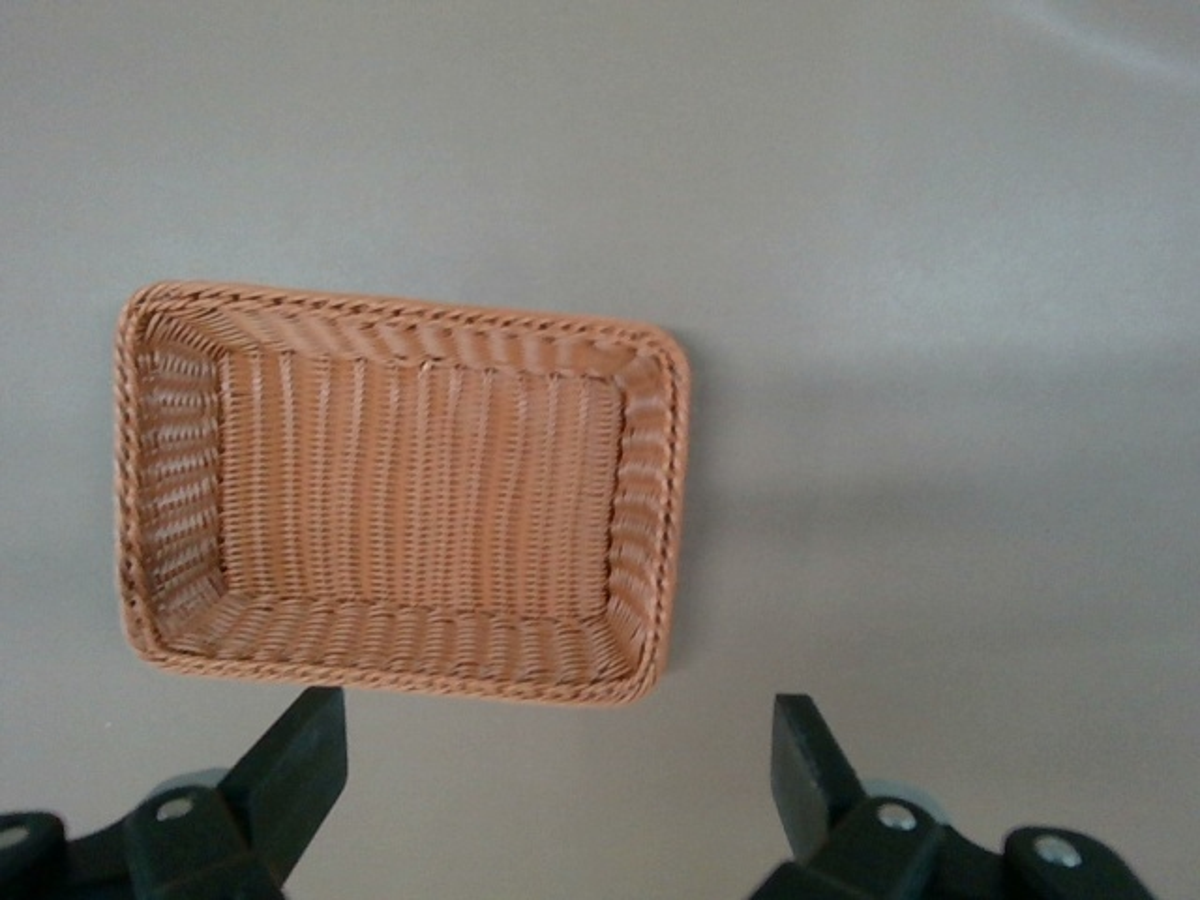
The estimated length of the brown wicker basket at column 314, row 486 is 342 mm.
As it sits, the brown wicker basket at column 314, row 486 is 63 mm tall.
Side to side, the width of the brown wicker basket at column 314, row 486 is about 244 mm.
